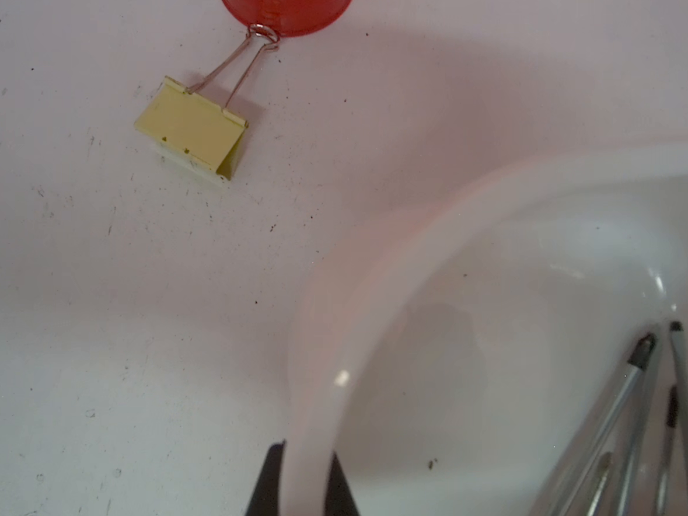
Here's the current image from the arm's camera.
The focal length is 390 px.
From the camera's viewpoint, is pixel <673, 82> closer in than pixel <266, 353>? No
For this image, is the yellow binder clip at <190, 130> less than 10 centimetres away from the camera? No
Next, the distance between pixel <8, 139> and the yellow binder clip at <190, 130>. 11.5 centimetres
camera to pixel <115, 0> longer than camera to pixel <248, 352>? Yes
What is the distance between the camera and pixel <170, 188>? 20.5 centimetres
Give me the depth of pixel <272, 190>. 21.2 centimetres
